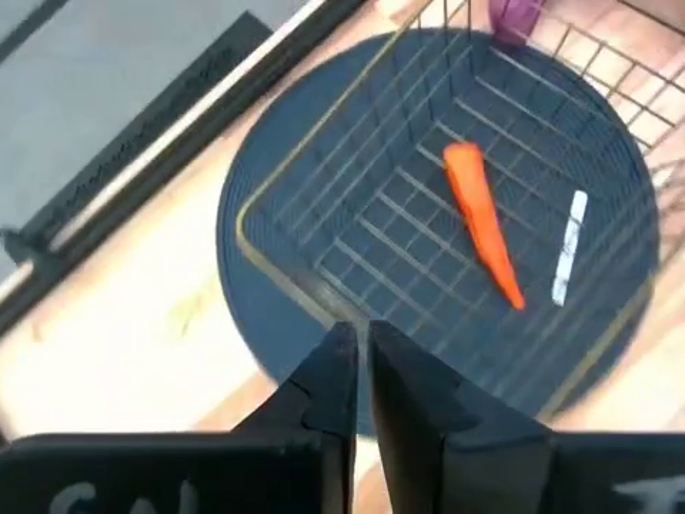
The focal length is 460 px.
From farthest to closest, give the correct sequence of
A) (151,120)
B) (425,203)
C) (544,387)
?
(151,120) → (425,203) → (544,387)

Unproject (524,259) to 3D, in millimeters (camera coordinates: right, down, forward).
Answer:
(154, 2, 401)

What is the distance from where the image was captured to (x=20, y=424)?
1.387 ft

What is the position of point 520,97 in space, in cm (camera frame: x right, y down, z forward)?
(16.1, -14.5, 43.0)

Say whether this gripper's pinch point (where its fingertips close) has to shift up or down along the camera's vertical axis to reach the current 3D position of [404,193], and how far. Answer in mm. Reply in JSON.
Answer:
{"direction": "up", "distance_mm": 78}

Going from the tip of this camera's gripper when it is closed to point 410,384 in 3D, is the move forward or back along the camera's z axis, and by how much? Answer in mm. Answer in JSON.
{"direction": "back", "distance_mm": 37}

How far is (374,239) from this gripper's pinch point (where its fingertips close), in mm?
311

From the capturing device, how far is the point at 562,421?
0.374 meters

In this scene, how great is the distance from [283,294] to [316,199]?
94mm

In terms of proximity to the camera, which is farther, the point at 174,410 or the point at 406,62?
the point at 406,62

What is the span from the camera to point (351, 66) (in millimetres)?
453

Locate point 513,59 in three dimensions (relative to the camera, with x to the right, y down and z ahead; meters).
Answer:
(0.158, -0.184, 0.438)

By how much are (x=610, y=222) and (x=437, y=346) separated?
0.178m

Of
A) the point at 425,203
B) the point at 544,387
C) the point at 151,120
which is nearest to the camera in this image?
the point at 544,387

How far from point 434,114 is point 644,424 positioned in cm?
30.9

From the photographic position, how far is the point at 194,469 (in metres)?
0.035

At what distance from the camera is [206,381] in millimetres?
411

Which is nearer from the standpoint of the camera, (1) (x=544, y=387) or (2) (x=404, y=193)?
(1) (x=544, y=387)

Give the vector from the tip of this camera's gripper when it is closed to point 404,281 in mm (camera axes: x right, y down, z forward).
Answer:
(50, 2, 298)

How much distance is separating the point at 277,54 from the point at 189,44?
1280mm

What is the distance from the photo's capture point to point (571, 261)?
1.298 feet

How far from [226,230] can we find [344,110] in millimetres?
161

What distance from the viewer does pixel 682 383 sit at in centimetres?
37.1

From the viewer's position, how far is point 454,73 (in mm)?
441

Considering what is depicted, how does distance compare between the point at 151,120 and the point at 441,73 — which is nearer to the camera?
the point at 441,73

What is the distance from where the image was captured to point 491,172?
41.8cm

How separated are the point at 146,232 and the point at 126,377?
5.54 inches
